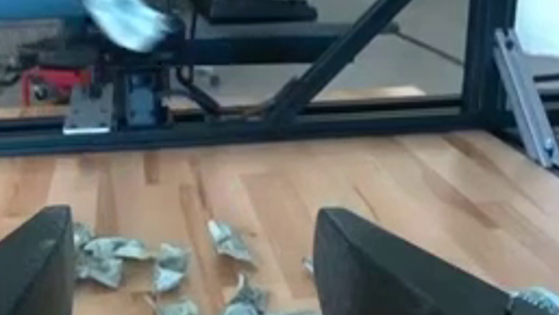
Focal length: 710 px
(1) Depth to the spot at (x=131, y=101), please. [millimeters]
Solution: About 719 mm.
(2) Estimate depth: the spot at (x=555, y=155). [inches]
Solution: About 27 in.
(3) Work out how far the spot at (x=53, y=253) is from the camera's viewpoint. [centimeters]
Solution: About 8 cm.
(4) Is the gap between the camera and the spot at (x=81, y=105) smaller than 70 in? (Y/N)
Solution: Y.
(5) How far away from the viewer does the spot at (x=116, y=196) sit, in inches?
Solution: About 23 in.
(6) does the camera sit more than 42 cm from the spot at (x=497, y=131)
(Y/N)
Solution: Y.
